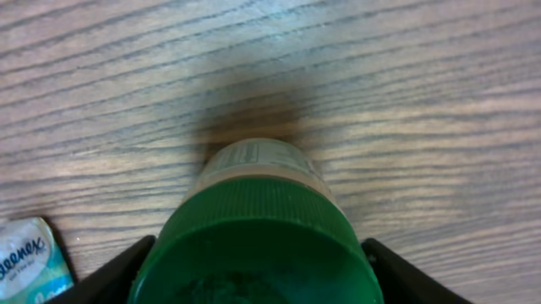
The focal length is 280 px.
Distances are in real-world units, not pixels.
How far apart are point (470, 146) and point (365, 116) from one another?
0.198 feet

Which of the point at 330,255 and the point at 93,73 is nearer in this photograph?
the point at 330,255

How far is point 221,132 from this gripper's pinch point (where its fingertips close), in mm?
68

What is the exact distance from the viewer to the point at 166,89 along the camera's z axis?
0.440ft

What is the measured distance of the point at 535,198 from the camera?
154mm

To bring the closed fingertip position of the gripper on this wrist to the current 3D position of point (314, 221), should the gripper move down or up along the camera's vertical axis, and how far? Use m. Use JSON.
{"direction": "up", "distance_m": 0.018}

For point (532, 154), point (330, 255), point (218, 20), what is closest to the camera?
point (330, 255)

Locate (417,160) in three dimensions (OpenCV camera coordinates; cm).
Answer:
(8.0, 0.5, 14.7)

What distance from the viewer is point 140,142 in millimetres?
141

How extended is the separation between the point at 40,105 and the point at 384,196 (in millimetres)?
184

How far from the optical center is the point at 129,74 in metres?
0.132

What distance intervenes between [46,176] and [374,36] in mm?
182

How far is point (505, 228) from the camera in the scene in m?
0.158

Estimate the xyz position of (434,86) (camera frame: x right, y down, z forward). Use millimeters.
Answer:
(84, -32, 137)

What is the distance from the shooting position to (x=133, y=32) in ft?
0.418

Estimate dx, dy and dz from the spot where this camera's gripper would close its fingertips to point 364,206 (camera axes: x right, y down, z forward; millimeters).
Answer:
(54, -4, 58)

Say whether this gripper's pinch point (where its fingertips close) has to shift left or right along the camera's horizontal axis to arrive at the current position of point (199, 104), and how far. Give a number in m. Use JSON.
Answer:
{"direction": "left", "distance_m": 0.034}

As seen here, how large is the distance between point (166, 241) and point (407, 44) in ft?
0.442

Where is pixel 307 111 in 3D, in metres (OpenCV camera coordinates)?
(0.020, -0.020, 0.139)

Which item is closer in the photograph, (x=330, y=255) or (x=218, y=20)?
(x=330, y=255)

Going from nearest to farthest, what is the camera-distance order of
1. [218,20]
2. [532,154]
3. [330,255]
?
[330,255], [218,20], [532,154]

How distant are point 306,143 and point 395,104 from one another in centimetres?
4.9

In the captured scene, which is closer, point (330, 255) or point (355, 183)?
point (330, 255)

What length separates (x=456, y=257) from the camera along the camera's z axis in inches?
6.38

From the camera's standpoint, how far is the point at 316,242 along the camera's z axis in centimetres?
6.2

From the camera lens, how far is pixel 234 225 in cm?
6.0
